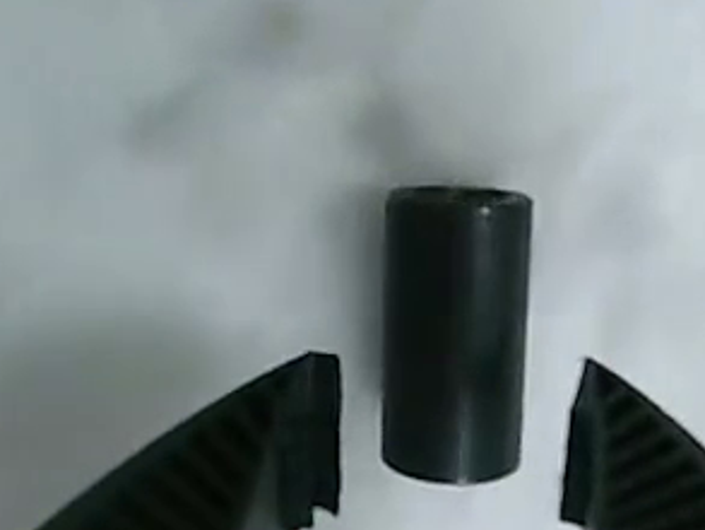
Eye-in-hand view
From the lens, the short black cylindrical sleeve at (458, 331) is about 125 millimetres away.
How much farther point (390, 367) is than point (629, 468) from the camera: 21 millimetres.
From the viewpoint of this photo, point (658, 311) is 138 millimetres away.
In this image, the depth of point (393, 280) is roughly 130 millimetres.
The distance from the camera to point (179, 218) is 144 millimetres.
